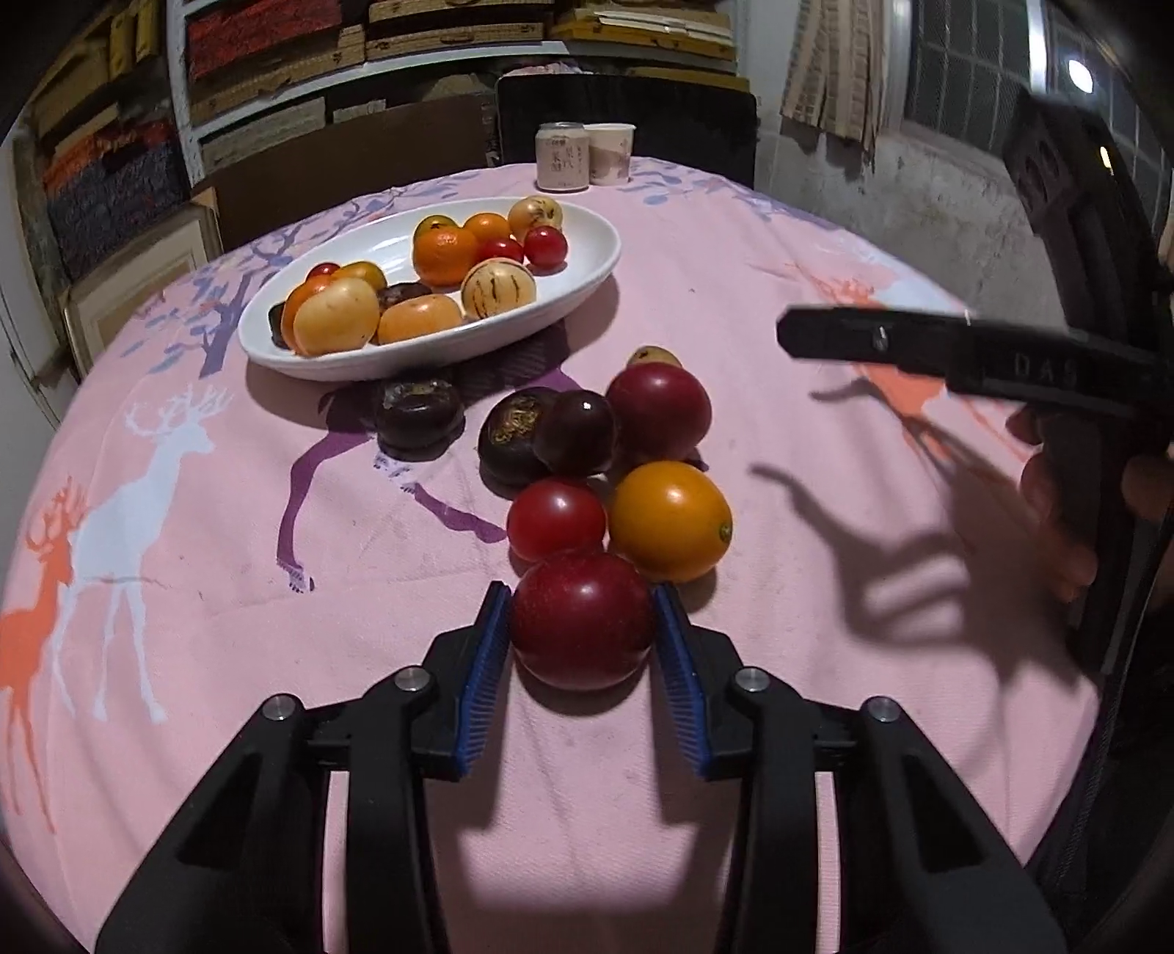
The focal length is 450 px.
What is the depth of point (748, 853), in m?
0.041
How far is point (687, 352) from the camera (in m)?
0.229
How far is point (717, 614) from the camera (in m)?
0.135
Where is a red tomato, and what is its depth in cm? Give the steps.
Position in the image: (556, 518)
Edges: (506, 528), (604, 506)
Span in pixels = √((604 − 506)² + (528 − 506)²) = 100 px
Actual span ≈ 3.1 cm
Depth = focal length × actual span / span in pixels = 450 × 3.1 / 100 = 13.9 cm
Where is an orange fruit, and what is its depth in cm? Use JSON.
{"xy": [670, 519], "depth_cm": 12.2}
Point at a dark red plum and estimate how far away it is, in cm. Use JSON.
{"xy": [584, 621], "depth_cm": 10.3}
